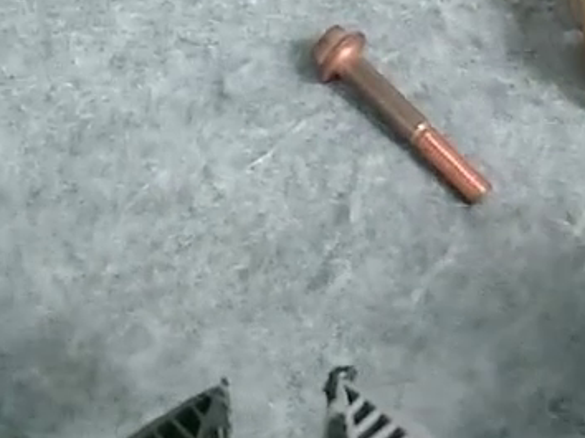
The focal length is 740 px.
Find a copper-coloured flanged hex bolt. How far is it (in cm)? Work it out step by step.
Position in the image: (336, 53)
Edge pixels: (321, 36), (483, 198)
Apparent size = √((483 − 321)² + (198 − 36)²) = 229 px
Actual size ≈ 7.6 cm
Distance from the camera = focal length × actual size ÷ apparent size = 740 × 7.6 ÷ 229 = 24.6 cm
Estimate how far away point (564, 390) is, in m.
0.22
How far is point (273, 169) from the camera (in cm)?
24.3
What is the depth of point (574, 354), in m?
0.22
